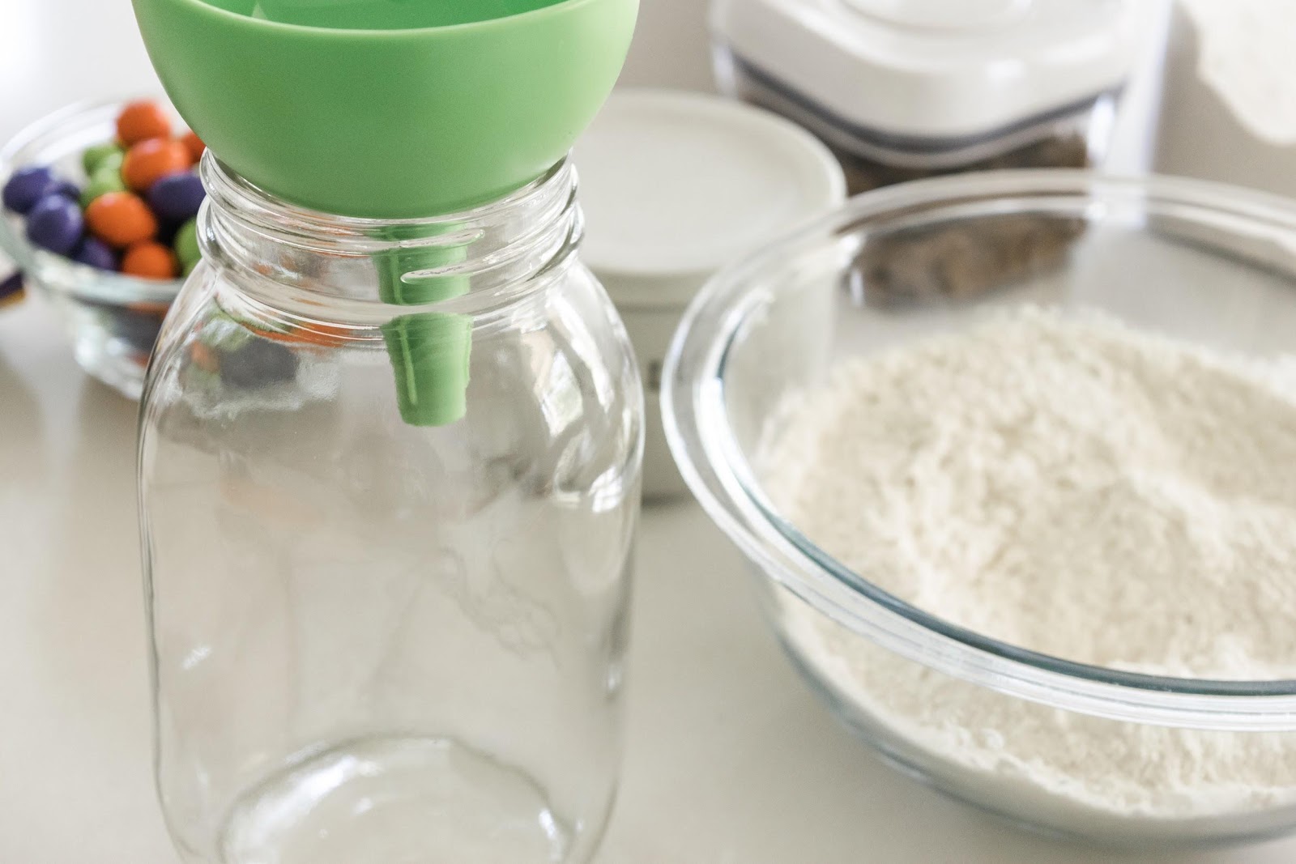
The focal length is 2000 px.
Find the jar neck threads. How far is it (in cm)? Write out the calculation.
Location: (393, 271)
Edge pixels: (204, 255), (541, 284)
Span in pixels = sqrt((541 - 204)**2 + (284 - 255)**2) = 338 px
Real span ~ 7.6 cm
Depth = focal length * real span / span in pixels = 2000 * 7.6 / 338 = 45.0 cm
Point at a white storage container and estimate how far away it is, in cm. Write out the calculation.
Location: (688, 214)
Edge pixels: (645, 494), (723, 101)
Span in pixels = sqrt((723 - 645)**2 + (494 - 101)**2) = 401 px
Real span ~ 13.1 cm
Depth = focal length * real span / span in pixels = 2000 * 13.1 / 401 = 65.3 cm
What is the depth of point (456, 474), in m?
0.50
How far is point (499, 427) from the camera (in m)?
0.49
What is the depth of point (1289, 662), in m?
0.54
